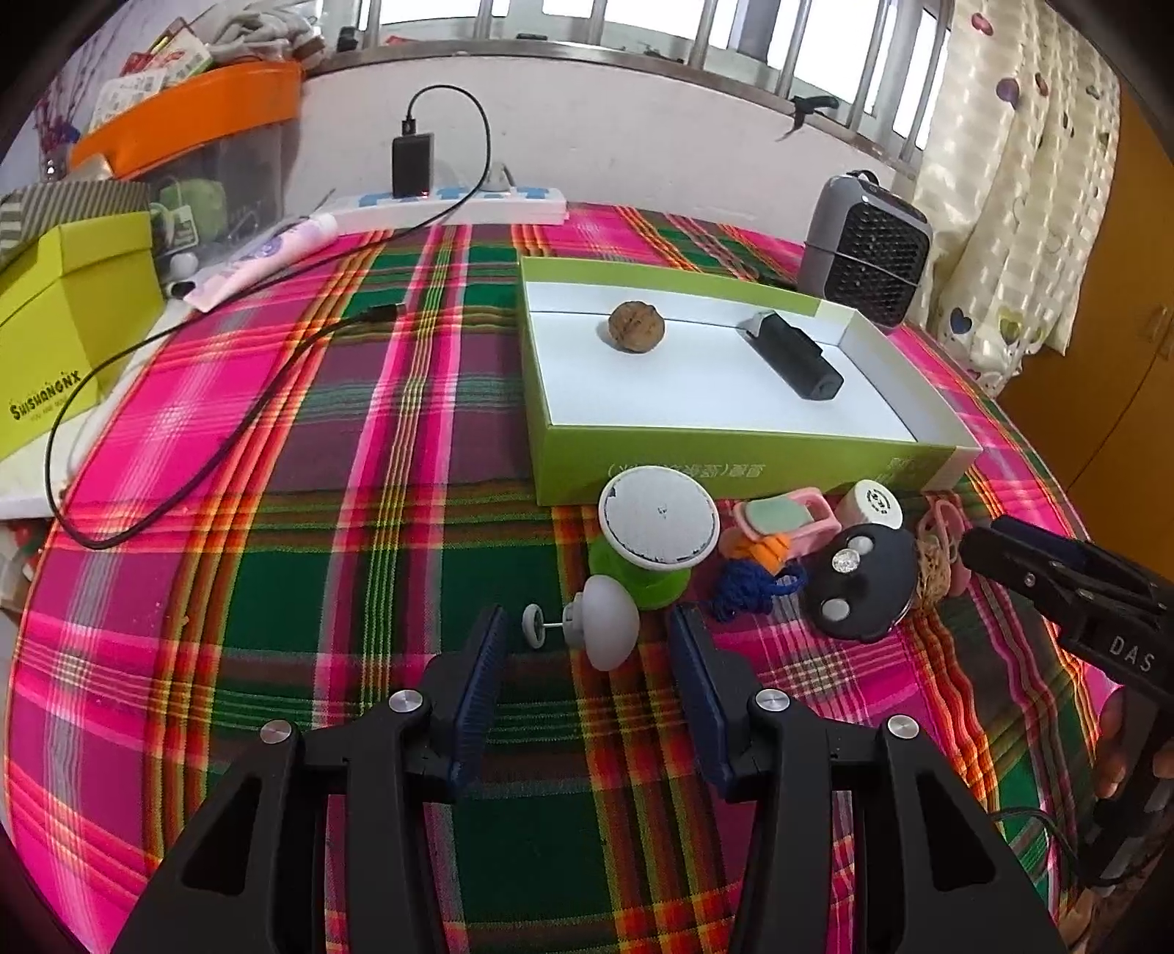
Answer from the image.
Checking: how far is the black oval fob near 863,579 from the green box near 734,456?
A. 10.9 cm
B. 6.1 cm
B
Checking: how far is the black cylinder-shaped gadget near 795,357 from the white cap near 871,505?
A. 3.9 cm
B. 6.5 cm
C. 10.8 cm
C
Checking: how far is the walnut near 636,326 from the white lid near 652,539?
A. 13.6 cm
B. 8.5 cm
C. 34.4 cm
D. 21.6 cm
A
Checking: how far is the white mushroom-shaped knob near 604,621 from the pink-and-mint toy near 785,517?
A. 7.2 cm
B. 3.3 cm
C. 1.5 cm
A
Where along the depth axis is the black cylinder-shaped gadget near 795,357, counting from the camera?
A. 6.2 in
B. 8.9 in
B
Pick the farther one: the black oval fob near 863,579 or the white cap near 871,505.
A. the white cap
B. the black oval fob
A
